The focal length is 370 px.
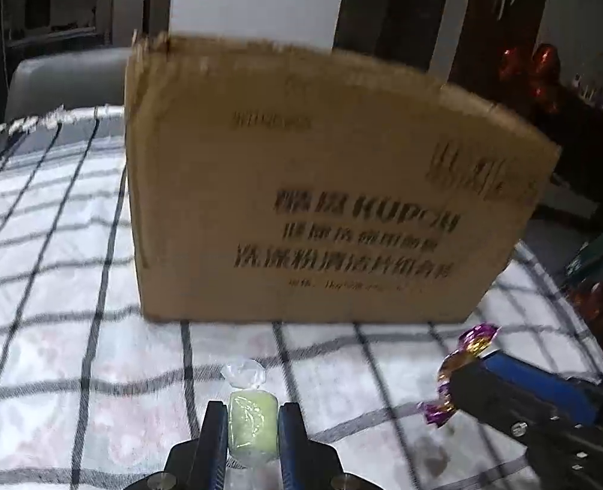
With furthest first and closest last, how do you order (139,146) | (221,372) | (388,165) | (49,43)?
(49,43), (221,372), (388,165), (139,146)

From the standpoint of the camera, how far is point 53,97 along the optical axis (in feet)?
1.74

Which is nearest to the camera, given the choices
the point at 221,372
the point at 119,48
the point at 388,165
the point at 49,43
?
the point at 388,165

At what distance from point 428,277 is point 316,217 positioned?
8.9 cm

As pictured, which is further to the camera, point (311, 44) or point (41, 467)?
point (311, 44)

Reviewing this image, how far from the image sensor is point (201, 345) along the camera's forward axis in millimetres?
202

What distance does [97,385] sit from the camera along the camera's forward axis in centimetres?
16.4

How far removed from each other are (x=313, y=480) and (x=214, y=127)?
0.424 feet

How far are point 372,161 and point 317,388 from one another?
0.12 m

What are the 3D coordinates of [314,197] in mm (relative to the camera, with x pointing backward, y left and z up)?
(-172, -6, 22)

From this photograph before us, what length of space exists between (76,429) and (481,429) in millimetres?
236

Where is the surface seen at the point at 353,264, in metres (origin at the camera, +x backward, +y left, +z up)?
(-0.203, -0.029, -0.010)

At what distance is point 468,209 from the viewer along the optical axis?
0.628ft

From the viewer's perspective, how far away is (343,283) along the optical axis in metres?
0.21

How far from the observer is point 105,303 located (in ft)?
0.69

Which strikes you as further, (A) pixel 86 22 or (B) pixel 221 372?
(A) pixel 86 22

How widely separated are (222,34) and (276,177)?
1267 mm

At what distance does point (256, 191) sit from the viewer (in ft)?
0.54

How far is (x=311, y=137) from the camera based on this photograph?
15.3 cm

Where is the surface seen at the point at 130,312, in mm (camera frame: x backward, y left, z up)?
(-209, 106, -40)

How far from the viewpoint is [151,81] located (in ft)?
0.41

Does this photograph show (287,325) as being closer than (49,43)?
Yes

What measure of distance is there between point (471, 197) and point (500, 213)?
2.8 centimetres
